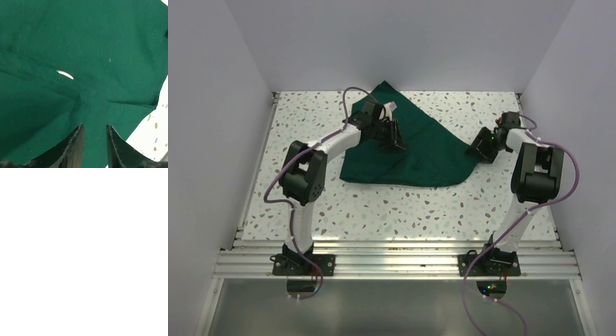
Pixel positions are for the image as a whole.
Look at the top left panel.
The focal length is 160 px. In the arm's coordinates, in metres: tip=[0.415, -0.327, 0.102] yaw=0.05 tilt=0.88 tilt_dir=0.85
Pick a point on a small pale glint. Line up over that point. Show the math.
Small pale glint: pixel (65, 73)
Spot straight below the gripper: (59, 107)
Gap right in the image ≈ 0.015 m
Gap up in the image ≈ 0.040 m
Image right, in the arm's axes = (cos(yaw), sin(yaw)) = (cos(0.05), sin(0.05)) = (0.999, 0.050)
Image up, in the arm's axes = (-sin(yaw), cos(yaw)) = (-0.050, 0.999)
Move = gap right · image right + gap up · image up = 0.015 · (0.999, 0.050) + 0.040 · (-0.050, 0.999) = (0.013, 0.041) m
New position = tip + move = (0.415, -0.327) + (0.013, 0.041) = (0.428, -0.286) m
Distance to move = √(0.013² + 0.041²) = 0.043 m
Already lined up (within 0.02 m)? 0.043 ≥ 0.02, so no
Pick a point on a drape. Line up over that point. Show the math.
Drape: pixel (94, 47)
Spot straight below the gripper: (59, 107)
Gap right in the image ≈ 0.063 m
Gap up in the image ≈ 0.074 m
Image right, in the arm's axes = (cos(yaw), sin(yaw)) = (cos(0.05), sin(0.05)) = (0.999, 0.050)
Image up, in the arm's axes = (-sin(yaw), cos(yaw)) = (-0.050, 0.999)
Move = gap right · image right + gap up · image up = 0.063 · (0.999, 0.050) + 0.074 · (-0.050, 0.999) = (0.059, 0.077) m
New position = tip + move = (0.415, -0.327) + (0.059, 0.077) = (0.474, -0.250) m
Distance to move = √(0.059² + 0.077²) = 0.097 m
Already lined up (within 0.02 m)? 0.097 ≥ 0.02, so no
